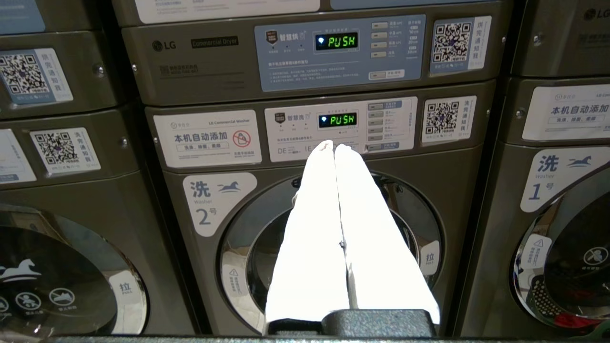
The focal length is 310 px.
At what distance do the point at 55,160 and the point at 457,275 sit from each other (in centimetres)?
98.7

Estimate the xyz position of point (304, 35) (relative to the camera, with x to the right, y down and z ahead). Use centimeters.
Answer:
(-0.3, -22.5, 50.9)

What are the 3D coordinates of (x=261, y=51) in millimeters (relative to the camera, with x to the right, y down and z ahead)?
(-73, -203, 516)

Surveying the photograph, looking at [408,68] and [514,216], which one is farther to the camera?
[514,216]

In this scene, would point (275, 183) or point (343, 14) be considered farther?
point (275, 183)

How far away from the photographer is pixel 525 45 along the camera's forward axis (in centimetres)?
56.8

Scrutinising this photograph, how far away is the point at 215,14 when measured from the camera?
0.490 metres

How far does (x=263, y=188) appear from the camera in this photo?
632 millimetres

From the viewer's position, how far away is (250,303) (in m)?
0.773

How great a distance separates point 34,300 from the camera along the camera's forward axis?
2.477ft

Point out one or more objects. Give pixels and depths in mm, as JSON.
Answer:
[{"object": "washer door", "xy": [267, 247], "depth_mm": 713}]

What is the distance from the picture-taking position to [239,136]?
0.582m

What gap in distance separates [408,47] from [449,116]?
0.162 meters

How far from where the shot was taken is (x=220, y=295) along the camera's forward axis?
0.766 m

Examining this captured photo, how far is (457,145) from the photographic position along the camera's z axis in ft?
2.073

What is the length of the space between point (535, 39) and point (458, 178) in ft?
0.939

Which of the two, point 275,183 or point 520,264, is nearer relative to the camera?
point 275,183

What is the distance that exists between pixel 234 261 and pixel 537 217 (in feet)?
2.259
